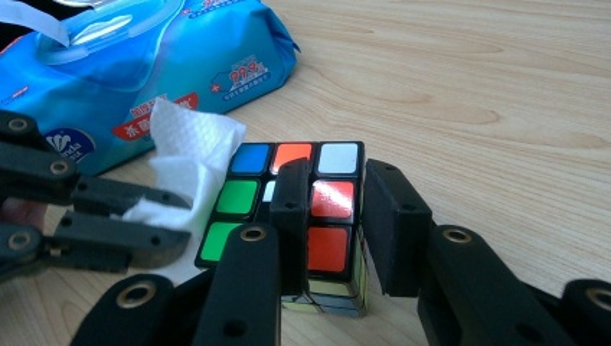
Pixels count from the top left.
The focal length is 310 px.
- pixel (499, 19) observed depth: 9.2 in.
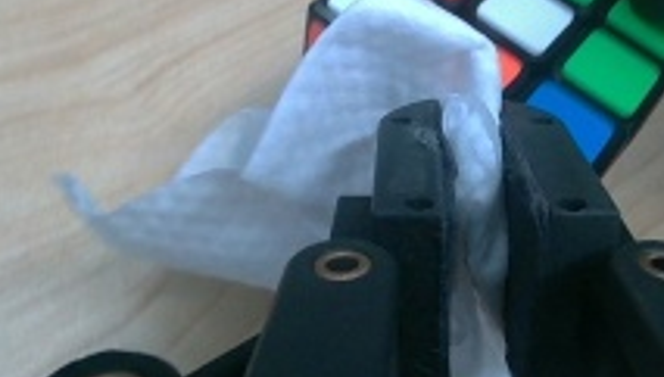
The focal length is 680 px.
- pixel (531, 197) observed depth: 3.0 in.
